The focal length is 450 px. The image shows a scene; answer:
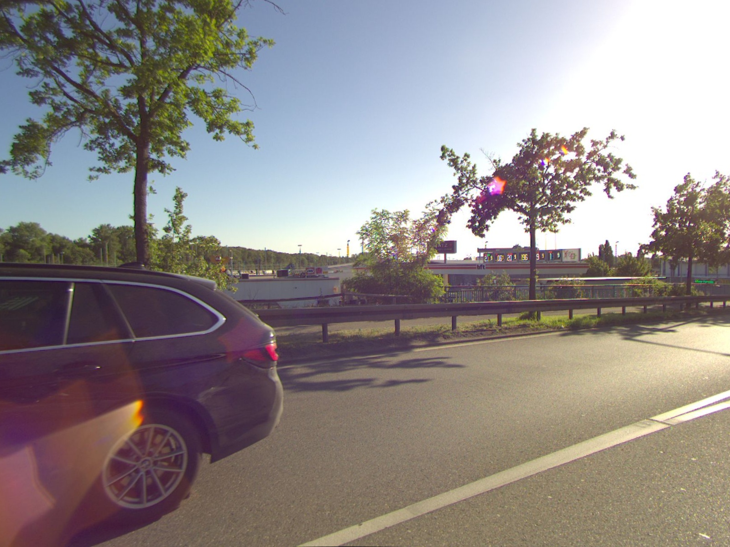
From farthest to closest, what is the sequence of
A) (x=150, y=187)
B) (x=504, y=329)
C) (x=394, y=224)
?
(x=394, y=224) → (x=504, y=329) → (x=150, y=187)

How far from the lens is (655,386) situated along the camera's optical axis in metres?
6.55

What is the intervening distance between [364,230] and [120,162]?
378 inches

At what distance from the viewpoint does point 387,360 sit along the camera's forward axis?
7701mm

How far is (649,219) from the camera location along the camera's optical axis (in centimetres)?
2361

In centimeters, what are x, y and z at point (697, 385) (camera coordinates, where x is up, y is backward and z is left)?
(-157, -669, -483)

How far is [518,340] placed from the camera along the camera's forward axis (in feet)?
34.7

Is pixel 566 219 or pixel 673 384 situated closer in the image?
pixel 673 384

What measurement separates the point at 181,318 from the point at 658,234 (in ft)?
81.9

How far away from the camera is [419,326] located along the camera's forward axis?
11622 millimetres

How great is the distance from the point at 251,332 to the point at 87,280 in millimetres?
1082

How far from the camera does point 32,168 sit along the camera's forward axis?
766 cm

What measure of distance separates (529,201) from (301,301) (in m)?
13.3

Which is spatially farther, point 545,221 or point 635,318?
point 635,318

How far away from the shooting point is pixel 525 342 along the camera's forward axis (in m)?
10.3

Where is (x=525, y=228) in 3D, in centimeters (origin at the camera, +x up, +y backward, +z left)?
(152, -1603, -565)

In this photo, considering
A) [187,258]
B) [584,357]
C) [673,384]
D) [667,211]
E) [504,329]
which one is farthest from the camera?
[667,211]

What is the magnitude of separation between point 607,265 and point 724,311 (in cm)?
5018

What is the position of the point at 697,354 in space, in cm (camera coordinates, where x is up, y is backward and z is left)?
(-163, -960, -694)

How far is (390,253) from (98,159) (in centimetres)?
1074

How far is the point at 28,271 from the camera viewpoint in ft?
9.37

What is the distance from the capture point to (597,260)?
69.4m

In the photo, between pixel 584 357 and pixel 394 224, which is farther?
pixel 394 224
